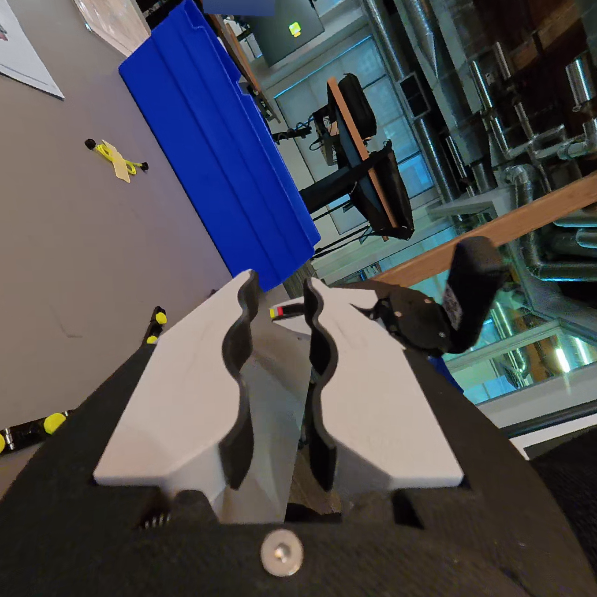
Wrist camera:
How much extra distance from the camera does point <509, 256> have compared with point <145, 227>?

421.7 centimetres.

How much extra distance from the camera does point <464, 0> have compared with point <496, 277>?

362.5 centimetres.

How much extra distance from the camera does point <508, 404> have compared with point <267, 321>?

233.0 centimetres.

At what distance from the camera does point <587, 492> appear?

22.9 centimetres.

